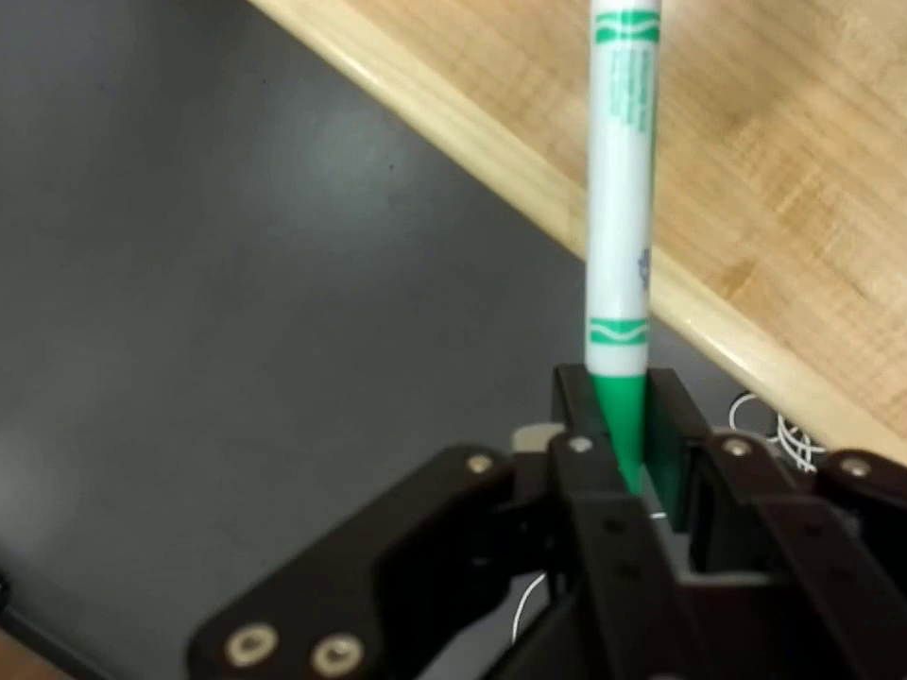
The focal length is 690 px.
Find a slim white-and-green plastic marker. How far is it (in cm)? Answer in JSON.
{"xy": [618, 199], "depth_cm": 14.4}
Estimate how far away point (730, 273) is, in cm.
25.1
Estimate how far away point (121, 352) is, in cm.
143.9
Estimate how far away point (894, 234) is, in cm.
23.4
